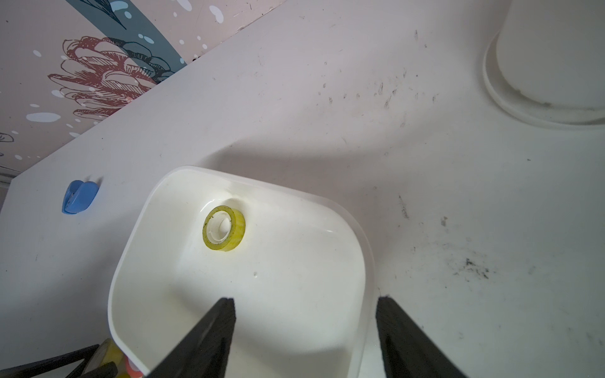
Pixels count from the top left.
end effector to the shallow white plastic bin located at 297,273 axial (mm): 93
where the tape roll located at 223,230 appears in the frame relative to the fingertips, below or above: above
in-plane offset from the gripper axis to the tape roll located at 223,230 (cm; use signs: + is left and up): [10, -7]
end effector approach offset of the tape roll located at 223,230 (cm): 15
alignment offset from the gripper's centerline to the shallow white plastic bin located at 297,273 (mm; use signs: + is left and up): [7, -82]
